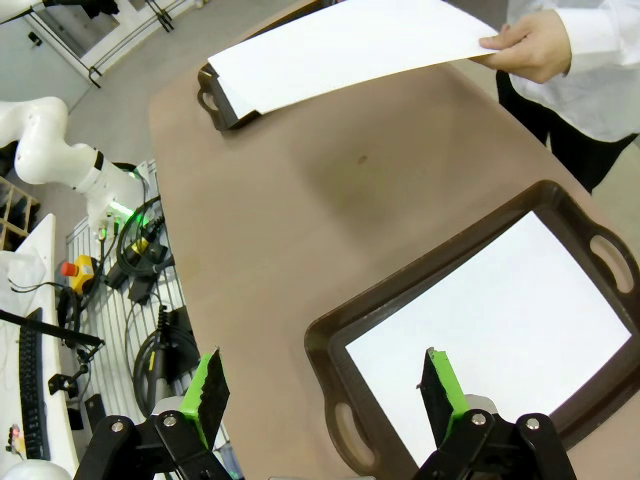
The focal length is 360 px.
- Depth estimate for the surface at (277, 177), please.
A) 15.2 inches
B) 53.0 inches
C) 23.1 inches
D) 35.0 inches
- C
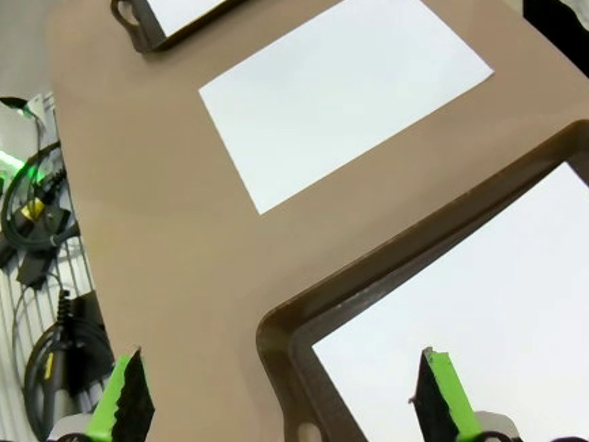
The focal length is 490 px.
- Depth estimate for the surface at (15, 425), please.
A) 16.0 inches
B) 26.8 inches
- B
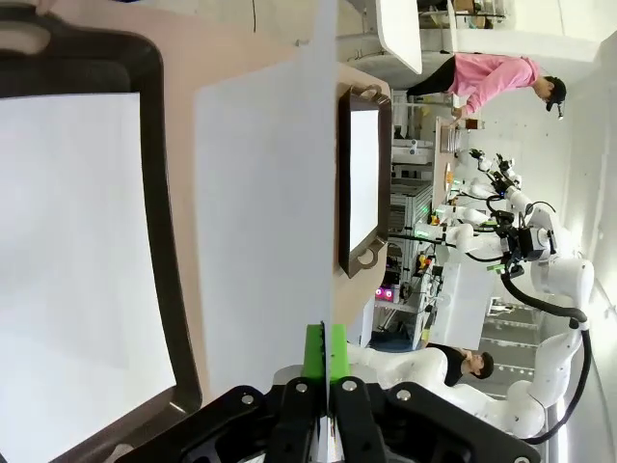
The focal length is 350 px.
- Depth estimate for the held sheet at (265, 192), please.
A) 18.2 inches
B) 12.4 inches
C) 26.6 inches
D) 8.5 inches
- A
